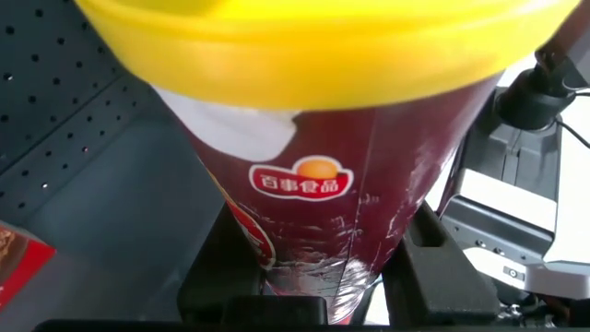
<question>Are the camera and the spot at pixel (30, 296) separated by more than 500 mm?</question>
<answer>No.</answer>
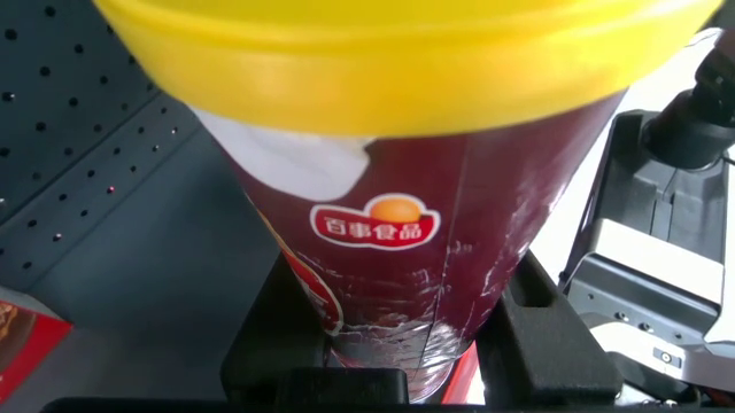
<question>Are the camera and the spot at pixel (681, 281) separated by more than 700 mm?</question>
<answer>No.</answer>
